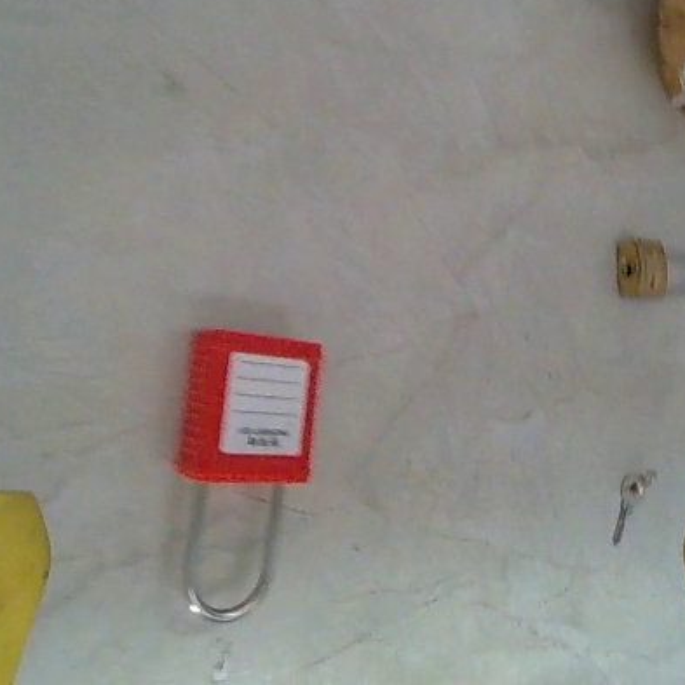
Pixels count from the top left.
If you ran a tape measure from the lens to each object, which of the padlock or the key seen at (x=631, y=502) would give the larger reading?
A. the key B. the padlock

A.

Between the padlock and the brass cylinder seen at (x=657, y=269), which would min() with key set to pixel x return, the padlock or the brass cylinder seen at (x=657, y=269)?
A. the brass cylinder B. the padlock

B.

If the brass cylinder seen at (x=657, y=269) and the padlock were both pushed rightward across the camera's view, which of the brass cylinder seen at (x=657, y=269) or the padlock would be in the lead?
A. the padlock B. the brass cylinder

B.

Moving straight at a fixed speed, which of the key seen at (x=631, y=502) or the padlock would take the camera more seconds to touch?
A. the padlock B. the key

B.

